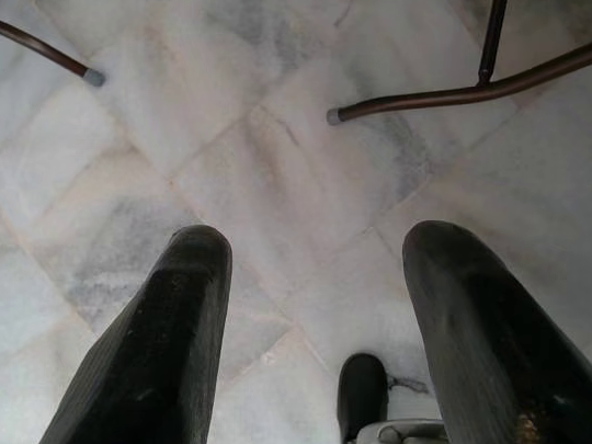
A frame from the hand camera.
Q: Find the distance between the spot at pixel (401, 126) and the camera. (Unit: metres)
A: 0.715 m
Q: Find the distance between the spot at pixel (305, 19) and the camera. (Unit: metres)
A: 0.764 m
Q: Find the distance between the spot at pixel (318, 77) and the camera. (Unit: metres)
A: 0.741 m
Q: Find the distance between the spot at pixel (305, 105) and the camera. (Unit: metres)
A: 0.733 m
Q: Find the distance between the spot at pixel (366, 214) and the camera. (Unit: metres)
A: 0.691 m
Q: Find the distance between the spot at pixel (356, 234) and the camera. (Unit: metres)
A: 0.686 m
